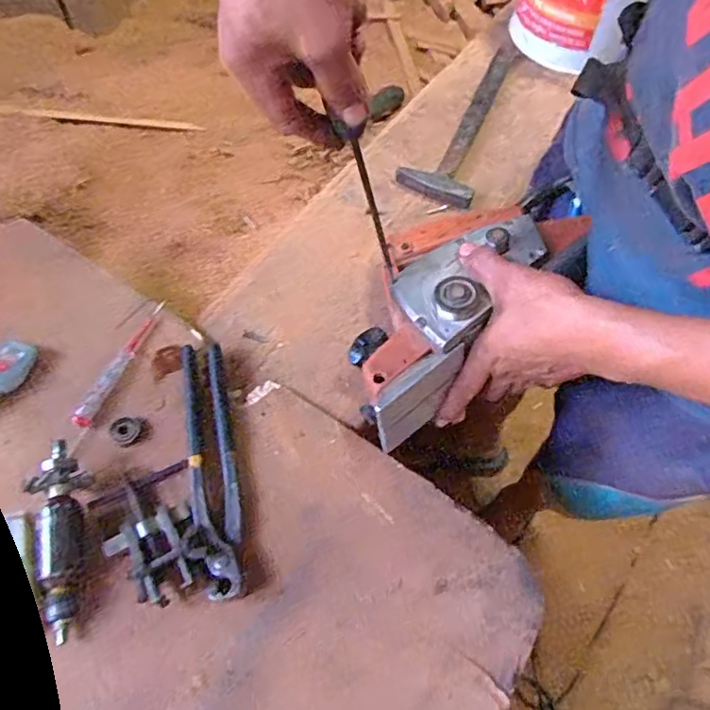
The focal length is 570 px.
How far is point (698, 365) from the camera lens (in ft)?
1.149

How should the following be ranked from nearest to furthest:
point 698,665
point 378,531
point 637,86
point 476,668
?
point 637,86 → point 476,668 → point 378,531 → point 698,665

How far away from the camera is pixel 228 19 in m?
0.290

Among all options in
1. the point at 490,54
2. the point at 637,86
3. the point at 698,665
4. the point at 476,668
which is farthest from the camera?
the point at 698,665

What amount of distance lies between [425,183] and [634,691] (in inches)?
40.63

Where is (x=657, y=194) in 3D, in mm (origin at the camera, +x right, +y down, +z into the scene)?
(196, -103, 365)

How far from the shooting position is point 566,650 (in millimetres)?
1160

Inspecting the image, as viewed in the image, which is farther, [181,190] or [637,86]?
[181,190]

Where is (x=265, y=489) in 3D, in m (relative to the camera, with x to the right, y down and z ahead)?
(-0.074, 0.111, 0.468)

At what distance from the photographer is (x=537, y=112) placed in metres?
0.733

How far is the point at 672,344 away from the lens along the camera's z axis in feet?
1.175

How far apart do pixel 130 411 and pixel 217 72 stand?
685 mm

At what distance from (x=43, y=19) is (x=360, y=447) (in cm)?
103.8

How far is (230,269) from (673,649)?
1.127 meters

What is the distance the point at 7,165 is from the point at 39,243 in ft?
0.700

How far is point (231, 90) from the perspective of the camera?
3.027ft

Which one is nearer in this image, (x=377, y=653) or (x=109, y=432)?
(x=377, y=653)

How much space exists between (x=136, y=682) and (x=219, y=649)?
0.058m

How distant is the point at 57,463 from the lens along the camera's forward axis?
0.431 m

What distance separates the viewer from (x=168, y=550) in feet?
1.374

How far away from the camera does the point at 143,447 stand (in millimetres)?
476

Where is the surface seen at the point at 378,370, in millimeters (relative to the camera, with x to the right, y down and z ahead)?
(19, 12, 453)

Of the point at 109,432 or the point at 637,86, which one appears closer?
the point at 637,86
